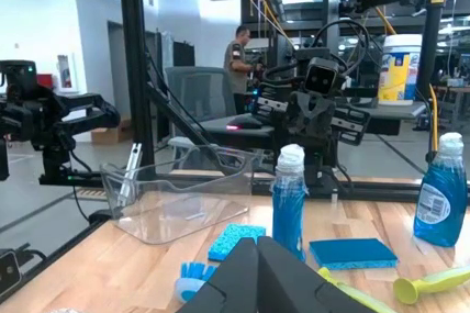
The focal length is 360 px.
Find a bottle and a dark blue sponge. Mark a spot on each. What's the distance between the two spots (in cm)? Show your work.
Bottle: at (441, 204), depth ≈ 52.1 cm
Dark blue sponge: at (347, 254), depth ≈ 49.4 cm
Difference in the image plane ≈ 16.4 cm
Depth difference = 52.1 - 49.4 = 2.7 cm
Straight-line distance = sqrt(difference in the image plane^2 + depth difference^2) = sqrt(16.4^2 + 2.7^2) = 16.6 cm
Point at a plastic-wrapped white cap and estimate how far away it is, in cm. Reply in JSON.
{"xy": [451, 138], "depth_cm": 50.6}
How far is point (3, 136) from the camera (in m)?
0.708
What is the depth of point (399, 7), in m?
1.226
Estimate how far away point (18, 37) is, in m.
4.922
